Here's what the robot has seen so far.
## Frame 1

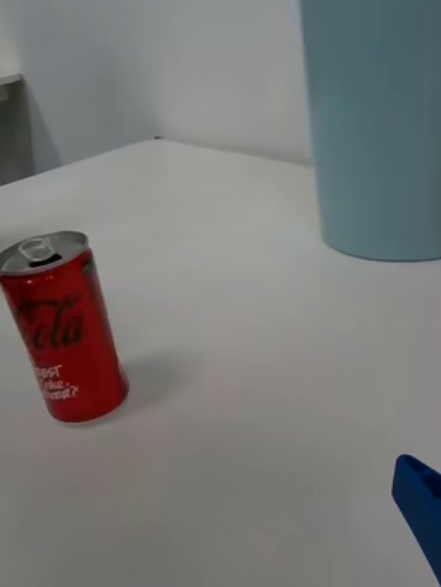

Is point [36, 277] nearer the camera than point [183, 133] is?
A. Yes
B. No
A. Yes
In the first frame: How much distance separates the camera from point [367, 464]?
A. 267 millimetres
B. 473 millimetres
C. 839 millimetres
A. 267 millimetres
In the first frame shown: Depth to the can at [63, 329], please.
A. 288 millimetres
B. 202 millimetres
A. 288 millimetres
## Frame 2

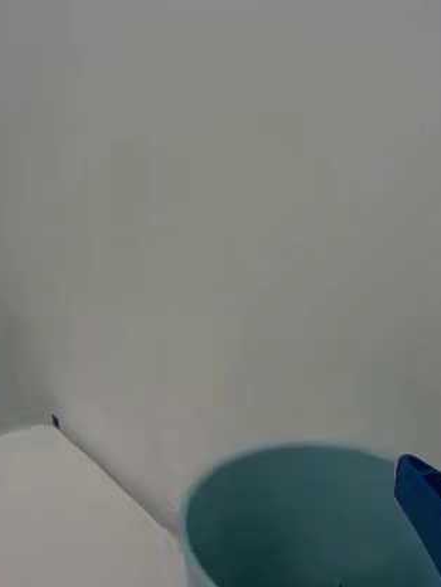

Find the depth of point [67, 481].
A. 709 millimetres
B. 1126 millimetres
A. 709 millimetres
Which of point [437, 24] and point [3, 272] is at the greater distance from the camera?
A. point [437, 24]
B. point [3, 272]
B. point [3, 272]
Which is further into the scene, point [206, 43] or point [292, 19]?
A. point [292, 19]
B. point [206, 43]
B. point [206, 43]
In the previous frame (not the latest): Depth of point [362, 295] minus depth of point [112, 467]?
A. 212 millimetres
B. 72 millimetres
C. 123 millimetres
C. 123 millimetres
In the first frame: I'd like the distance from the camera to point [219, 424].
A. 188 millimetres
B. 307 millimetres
B. 307 millimetres
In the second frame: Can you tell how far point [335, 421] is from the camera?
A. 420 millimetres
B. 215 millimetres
A. 420 millimetres
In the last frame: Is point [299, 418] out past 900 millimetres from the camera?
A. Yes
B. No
B. No
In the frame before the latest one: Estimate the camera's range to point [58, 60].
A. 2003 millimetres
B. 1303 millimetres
B. 1303 millimetres
